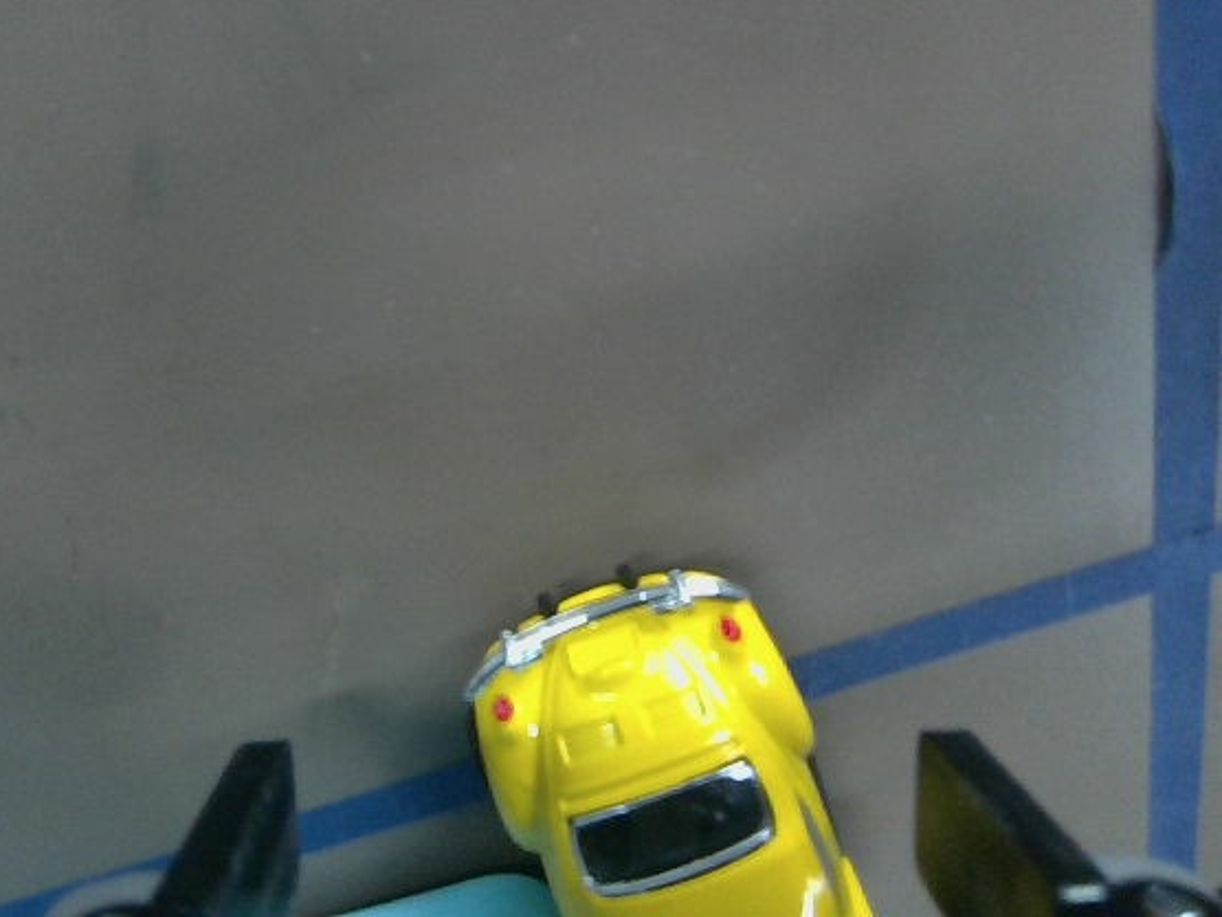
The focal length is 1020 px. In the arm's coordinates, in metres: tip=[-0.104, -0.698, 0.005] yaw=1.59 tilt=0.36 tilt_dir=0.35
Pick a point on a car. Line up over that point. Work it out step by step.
Car: pixel (642, 720)
Where the gripper would land: (600, 764)
Error right in the image ≈ 0.001 m
Error up in the image ≈ 0.024 m
Image right, in the arm's axes = (cos(yaw), sin(yaw)) = (cos(1.59), sin(1.59)) = (-0.019, 1.000)
Image up, in the arm's axes = (-sin(yaw), cos(yaw)) = (-1.000, -0.019)
Move = error right × image right + error up × image up = 0.001 × (-0.019, 1.000) + 0.024 × (-1.000, -0.019) = (-0.024, 0.001) m
Target = tip + move = (-0.104, -0.698) + (-0.024, 0.001) = (-0.128, -0.697) m
Distance to move = √((-0.024)² + 0.001²) = 0.024 m
Lined up already (within 0.02 m)? 0.024 ≥ 0.02, so no
